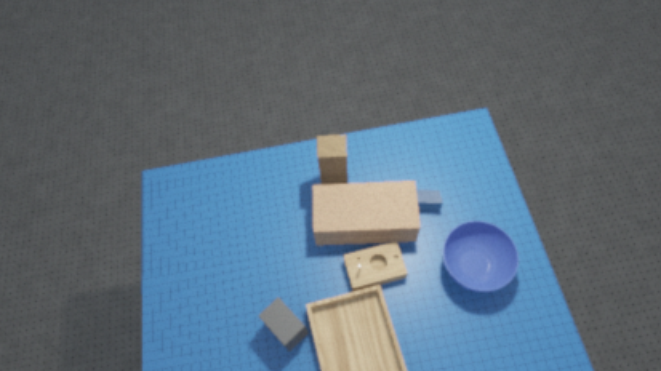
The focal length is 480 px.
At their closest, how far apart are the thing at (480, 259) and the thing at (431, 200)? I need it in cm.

7.0

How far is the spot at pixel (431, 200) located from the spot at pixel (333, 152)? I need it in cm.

26.3

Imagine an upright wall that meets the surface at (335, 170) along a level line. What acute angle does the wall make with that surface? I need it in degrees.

0

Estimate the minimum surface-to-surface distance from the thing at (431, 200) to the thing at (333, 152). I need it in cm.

15.9

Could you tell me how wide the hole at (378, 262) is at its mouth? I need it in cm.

3.8

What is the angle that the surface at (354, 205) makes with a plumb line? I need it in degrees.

90

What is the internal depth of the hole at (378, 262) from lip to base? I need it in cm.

2.1

